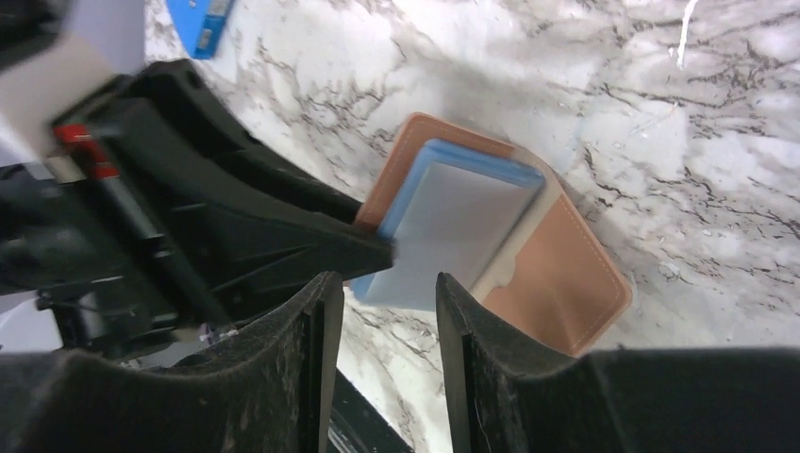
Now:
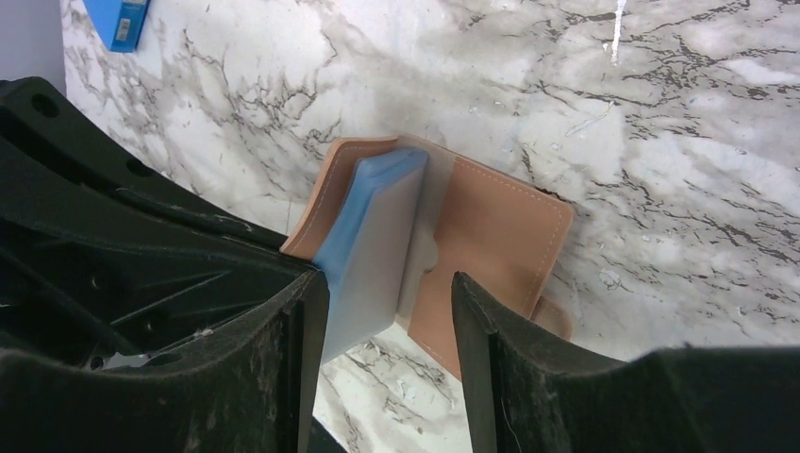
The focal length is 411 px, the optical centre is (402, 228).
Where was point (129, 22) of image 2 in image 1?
[211, 32]
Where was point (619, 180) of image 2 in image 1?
[681, 177]
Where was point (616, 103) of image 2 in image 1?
[680, 104]
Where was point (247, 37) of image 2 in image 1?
[320, 44]
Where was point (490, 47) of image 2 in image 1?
[556, 53]
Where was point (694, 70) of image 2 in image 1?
[762, 72]
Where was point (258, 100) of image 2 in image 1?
[327, 102]
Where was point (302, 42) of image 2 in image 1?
[372, 49]
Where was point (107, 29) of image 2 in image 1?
[190, 38]
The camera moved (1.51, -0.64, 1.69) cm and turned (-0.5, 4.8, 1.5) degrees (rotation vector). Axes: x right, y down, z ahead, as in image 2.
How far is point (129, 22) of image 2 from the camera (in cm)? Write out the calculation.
Same point in image 1: (211, 32)
Lens distortion: small
With the camera's turn undone = (211, 32) rotated by (0.5, -4.8, -1.5) degrees = (161, 24)
Shift in x = 161 - 129 = 32 px
Pixels from centre = 161 - 402 = -241 px
Depth = (focal length · move right - pixels from centre · move ahead) / shift = (411 · 1.51 - (-241) · 1.69) / 32 = (620.61 - (-407.29)) / 32 = 1027.9 / 32 = 32.1 cm
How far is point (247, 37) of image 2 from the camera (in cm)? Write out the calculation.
Same point in image 1: (320, 44)
Lens distortion: small
With the camera's turn undone = (320, 44) rotated by (0.5, -4.8, -1.5) degrees = (278, 38)
Shift in x = 278 - 247 = 31 px
Pixels from centre = 278 - 402 = -124 px
Depth = (focal length · move right - pixels from centre · move ahead) / shift = (411 · 1.51 - (-124) · 1.69) / 31 = (620.61 - (-209.56)) / 31 = 830.17 / 31 = 26.8 cm
